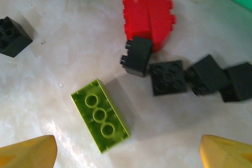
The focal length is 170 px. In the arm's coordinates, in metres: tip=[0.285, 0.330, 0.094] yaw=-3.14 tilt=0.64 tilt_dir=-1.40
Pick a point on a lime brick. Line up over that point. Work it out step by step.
Lime brick: pixel (100, 115)
Spot straight below the gripper: (137, 128)
Error right in the picture ≈ -0.037 m
Error up in the picture ≈ 0.014 m
Picture right, in the arm's axes = (cos(yaw), sin(yaw)) = (cos(-3.14), sin(-3.14)) = (-1.000, -0.002)
Picture up, in the arm's axes = (-sin(yaw), cos(yaw)) = (0.002, -1.000)
Move = error right × picture right + error up × picture up = -0.037 × (-1.000, -0.002) + 0.014 × (0.002, -1.000) = (0.037, -0.014) m
Goal = tip + move = (0.285, 0.330) + (0.037, -0.014) = (0.322, 0.316) m
Distance to move = √(0.037² + (-0.014)²) = 0.040 m
Lined up before moving (within 0.02 m)? 0.040 ≥ 0.02, so no
